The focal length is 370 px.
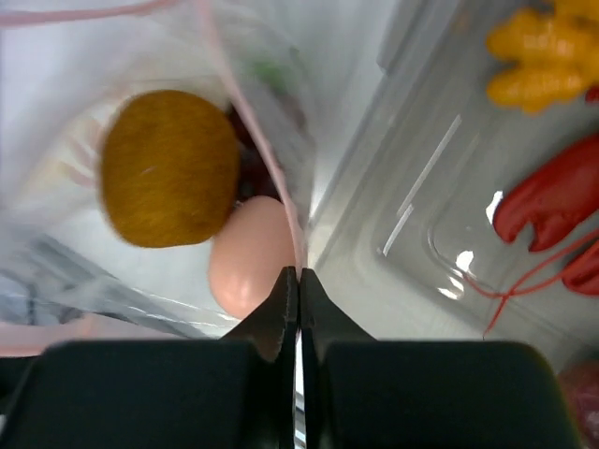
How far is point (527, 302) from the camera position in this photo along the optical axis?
0.267 metres

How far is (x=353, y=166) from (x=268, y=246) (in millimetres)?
161

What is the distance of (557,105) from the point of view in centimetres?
23.5

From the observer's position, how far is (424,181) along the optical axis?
28.3 cm

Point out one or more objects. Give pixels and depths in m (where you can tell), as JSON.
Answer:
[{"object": "pink egg", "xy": [247, 258], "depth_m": 0.164}, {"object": "red lobster", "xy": [547, 201], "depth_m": 0.231}, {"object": "pink zipper", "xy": [292, 210]}, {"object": "brown kiwi", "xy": [168, 168], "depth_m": 0.147}]

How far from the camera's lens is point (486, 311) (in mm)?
281

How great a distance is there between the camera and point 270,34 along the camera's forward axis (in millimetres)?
297

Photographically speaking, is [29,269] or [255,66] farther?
[29,269]

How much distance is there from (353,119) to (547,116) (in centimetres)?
13.4

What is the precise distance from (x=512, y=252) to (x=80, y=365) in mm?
290

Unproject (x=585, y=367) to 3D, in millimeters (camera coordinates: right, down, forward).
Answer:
(184, 91, 237)

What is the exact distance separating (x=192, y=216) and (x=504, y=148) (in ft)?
0.722

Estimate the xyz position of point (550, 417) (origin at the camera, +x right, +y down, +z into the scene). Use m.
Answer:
(0.021, 0.016, 0.030)

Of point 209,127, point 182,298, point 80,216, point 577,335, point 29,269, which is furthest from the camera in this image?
point 29,269

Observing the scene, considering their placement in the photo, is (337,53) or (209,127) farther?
(337,53)

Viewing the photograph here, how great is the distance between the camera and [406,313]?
31.0 cm

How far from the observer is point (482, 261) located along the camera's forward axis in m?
0.277

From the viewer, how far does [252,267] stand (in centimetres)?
16.2
